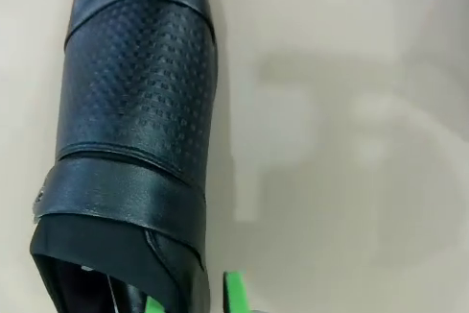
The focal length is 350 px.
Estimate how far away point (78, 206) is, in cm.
11.9
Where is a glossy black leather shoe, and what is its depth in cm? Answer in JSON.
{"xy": [121, 203], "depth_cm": 11.9}
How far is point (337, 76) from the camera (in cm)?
16.9
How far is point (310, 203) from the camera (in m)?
0.194
